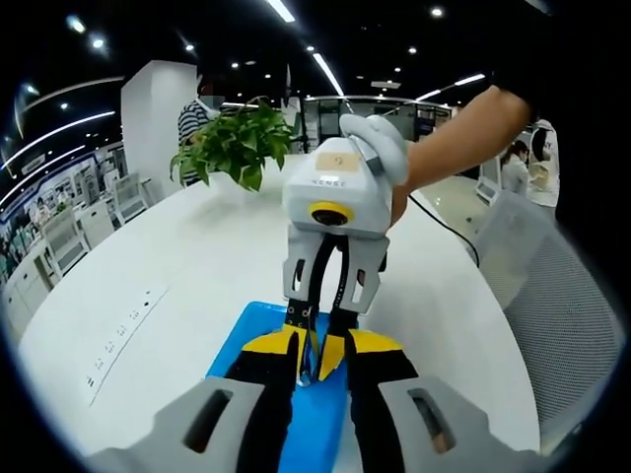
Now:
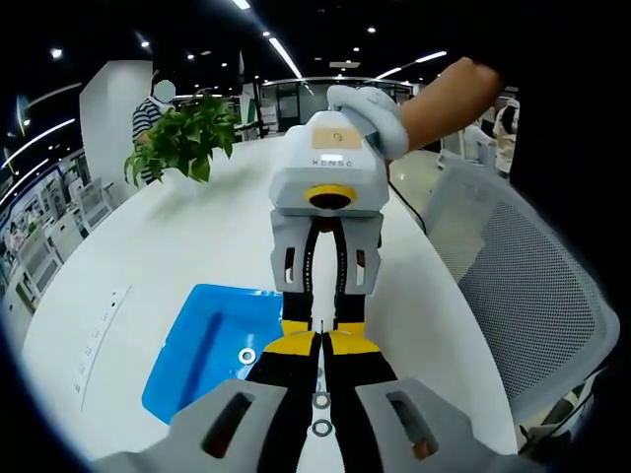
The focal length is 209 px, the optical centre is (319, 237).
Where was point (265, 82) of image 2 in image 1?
[307, 97]
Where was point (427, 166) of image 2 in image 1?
[466, 192]
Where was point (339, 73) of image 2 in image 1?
[380, 93]
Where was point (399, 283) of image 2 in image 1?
[456, 312]
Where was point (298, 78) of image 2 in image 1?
[340, 95]
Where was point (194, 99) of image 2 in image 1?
[245, 107]
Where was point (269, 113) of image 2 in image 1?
[310, 129]
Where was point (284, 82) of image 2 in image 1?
[326, 98]
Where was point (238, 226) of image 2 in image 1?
hidden
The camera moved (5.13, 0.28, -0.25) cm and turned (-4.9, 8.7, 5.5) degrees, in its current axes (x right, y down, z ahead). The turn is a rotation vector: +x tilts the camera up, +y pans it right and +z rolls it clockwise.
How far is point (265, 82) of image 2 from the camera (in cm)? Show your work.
Same point in image 1: (307, 97)
Lens distortion: too large to triangulate
Estimated depth ≈ 465.8 cm
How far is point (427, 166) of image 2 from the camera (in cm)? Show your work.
Same point in image 1: (466, 192)
Lens distortion: too large to triangulate
Estimated depth ≈ 337.8 cm
